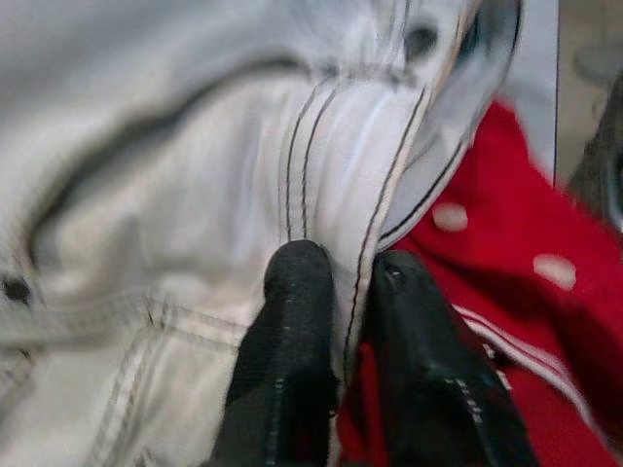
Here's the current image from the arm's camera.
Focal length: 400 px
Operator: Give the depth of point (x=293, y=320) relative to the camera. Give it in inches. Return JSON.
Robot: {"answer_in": 2.6}
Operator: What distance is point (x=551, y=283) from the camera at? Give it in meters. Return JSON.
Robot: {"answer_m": 0.110}
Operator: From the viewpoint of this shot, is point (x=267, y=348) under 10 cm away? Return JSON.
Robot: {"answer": true}
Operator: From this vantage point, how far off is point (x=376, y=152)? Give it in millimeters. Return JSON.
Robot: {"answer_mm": 91}
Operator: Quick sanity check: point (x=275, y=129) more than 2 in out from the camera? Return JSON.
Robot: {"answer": true}
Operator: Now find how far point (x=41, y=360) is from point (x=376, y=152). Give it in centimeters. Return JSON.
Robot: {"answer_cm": 10.1}
